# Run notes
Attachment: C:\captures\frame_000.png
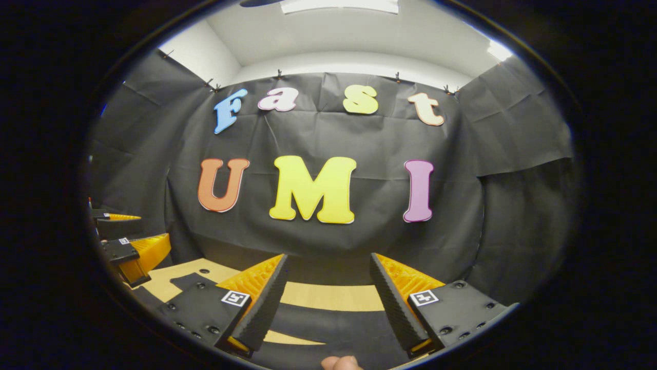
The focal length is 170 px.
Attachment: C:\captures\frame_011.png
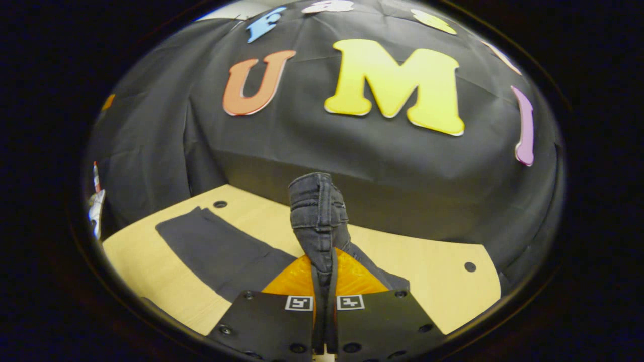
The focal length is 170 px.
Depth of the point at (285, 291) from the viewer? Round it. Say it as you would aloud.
seven centimetres
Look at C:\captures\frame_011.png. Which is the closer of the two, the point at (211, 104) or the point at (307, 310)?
the point at (307, 310)
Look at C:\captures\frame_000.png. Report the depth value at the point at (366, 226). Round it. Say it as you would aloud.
eighty-seven centimetres
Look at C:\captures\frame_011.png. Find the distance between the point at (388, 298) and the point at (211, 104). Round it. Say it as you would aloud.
seventy-three centimetres
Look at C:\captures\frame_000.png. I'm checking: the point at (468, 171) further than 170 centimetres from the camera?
nope
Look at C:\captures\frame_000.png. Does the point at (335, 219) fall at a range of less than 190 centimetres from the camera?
yep
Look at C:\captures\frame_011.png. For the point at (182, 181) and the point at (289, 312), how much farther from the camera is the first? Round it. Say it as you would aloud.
fifty-four centimetres
